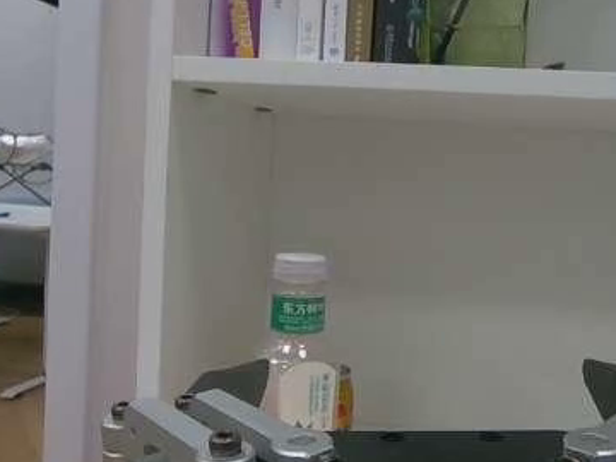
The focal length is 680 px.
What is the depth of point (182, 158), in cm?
51.5
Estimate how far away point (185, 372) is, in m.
0.547
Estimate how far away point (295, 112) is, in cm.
67.2
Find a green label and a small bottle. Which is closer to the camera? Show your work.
Green label: pixel (296, 315), depth ~ 50.0 cm
Small bottle: pixel (476, 19), depth ~ 56.4 cm
Compare the depths: 50.0 < 56.4
Closer: green label
